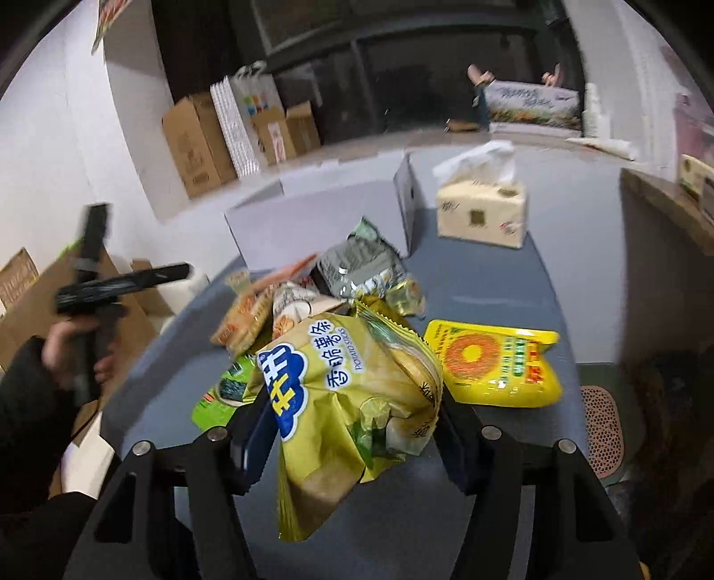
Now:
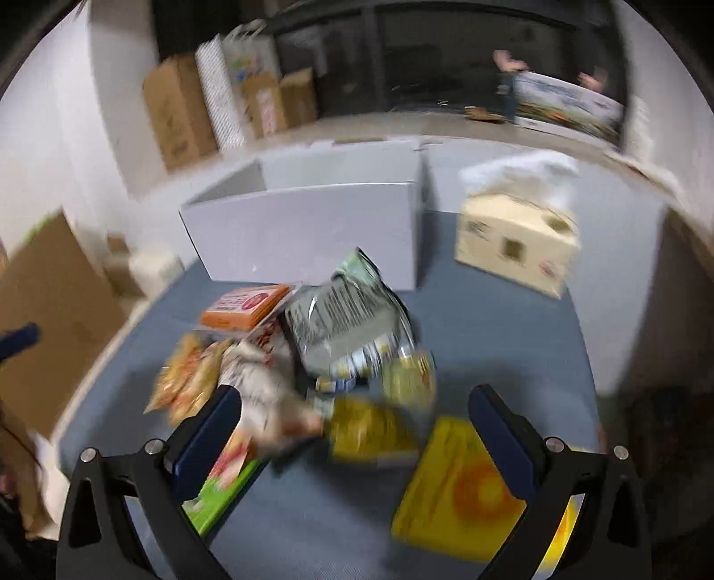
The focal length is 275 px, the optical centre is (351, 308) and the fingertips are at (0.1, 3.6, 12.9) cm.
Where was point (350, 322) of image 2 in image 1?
[362, 263]
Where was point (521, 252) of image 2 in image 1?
[484, 218]
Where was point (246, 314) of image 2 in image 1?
[286, 271]
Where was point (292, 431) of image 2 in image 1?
[328, 310]
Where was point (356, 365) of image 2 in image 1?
[368, 289]
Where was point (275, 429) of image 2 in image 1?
[316, 312]
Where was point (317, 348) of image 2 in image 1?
[341, 281]
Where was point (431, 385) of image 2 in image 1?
[422, 305]
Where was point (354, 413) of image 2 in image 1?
[368, 302]
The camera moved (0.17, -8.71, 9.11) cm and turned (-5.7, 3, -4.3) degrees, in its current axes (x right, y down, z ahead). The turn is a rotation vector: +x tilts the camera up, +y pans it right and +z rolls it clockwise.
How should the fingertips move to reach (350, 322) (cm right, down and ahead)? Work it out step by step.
In image 1: (362, 263)
Lens distortion: small
With the camera's turn undone = (362, 263) rotated by (5.7, -3, 4.3) degrees = (352, 235)
Shift in y = 235 - 322 = -87 px
Pixels from centre = 235 - 308 = -73 px
Depth = (focal length * move down - pixels from centre * move ahead) / shift = (275 * (-8.71) - (-73) * 9.11) / (-87) = (-2395.25 - (-665.03)) / (-87) = -1730.22 / (-87) = 19.9 cm
Right of the camera = (x - centre x) * depth / focal length = (350 - 351) * 19.9 / 275 = -0.1 cm
Down from the camera = (y - centre y) * depth / focal length = (322 - 308) * 19.9 / 275 = 1.0 cm
Offset = (right, down, depth) - fingertips = (-0.1, 1.0, 19.9) - (0.1, 3.6, 12.9) = (-0.2, -2.6, 7.0) cm
If I closed now, would that point be between the fingertips? no
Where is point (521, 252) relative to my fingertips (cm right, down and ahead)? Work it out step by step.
In image 1: (484, 218)
Lens distortion: too large to triangulate
Estimated depth ≈ 24.3 cm
Right of the camera ≈ 17.8 cm
Down from the camera ≈ -5.9 cm
Offset = (right, down, depth) - fingertips = (17.8, -5.9, 24.3) - (0.1, 3.6, 12.9) = (17.7, -9.5, 11.4) cm
If I closed now, would that point be between the fingertips? no
